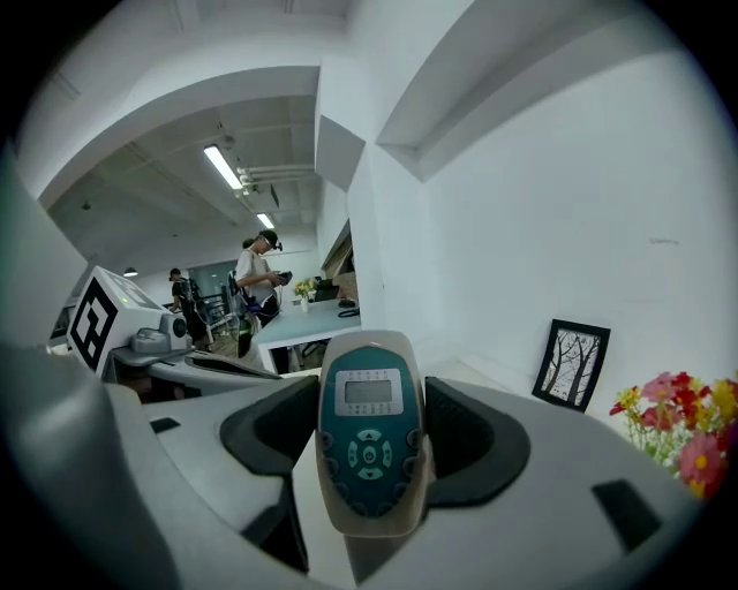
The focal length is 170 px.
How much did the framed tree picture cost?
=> Can't tell from the photo
need distance the surface at (x=351, y=339) to the pale remote control at (x=371, y=437)
Roughly is fine. Use a full sentence.
=> Taking depth into account, the surface at (x=351, y=339) and the pale remote control at (x=371, y=437) are 6 centimetres apart.
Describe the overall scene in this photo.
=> A gripper with dark pads holds a beige and teal handheld device with a small screen and buttons, seen through a wide fisheye lens. To the right are a white wall, a framed picture of bare trees and some bright flowers. On the left, an opening shows a room with ceiling lights, a table and people standing.
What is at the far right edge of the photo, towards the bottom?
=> A bunch of colourful flowers
Which of these is closer to the viewer: the pale remote control at (x=371, y=437) or the surface at (x=302, y=341)? Use a full sentence.
=> When the pale remote control at (x=371, y=437) and the surface at (x=302, y=341) are compared by distance to the camera, the closer is the pale remote control at (x=371, y=437).
